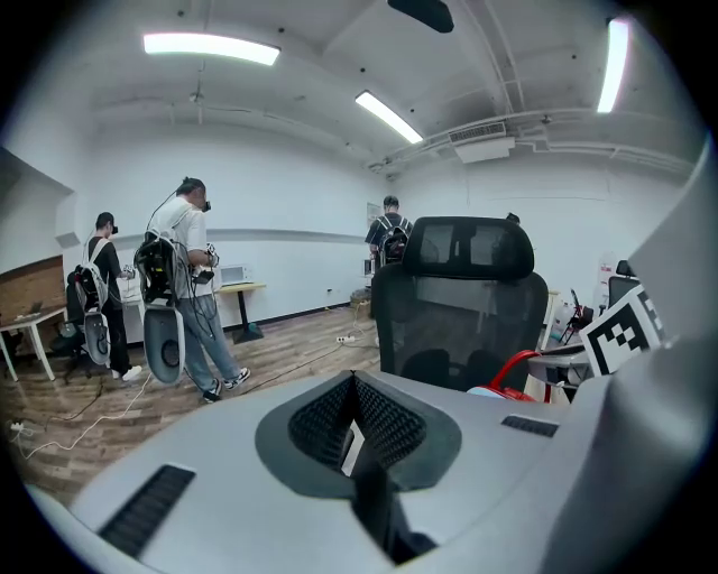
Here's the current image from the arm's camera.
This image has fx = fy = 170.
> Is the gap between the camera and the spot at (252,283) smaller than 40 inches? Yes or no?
No
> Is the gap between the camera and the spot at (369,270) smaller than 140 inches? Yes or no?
Yes
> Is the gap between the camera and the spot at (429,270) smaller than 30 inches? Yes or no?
Yes
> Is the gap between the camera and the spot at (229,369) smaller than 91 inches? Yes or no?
Yes
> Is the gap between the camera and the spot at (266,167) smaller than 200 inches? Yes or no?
Yes
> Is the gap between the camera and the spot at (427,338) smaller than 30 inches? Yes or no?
Yes
